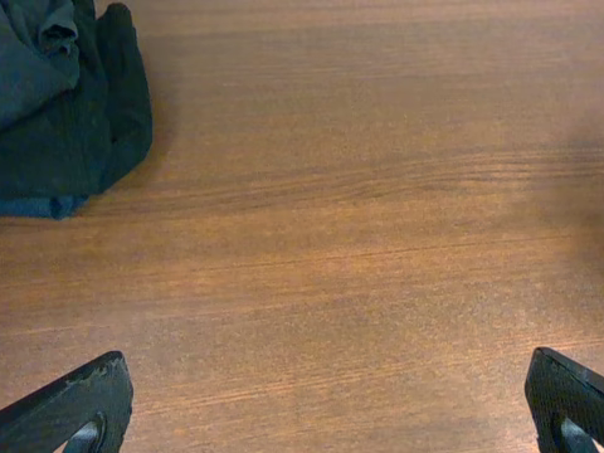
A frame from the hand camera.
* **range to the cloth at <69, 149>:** 34.8 cm
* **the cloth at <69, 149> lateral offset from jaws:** Left by 22.6 cm
